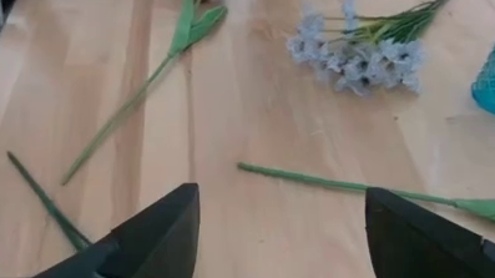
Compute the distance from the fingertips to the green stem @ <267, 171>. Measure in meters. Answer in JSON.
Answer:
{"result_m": 0.231}
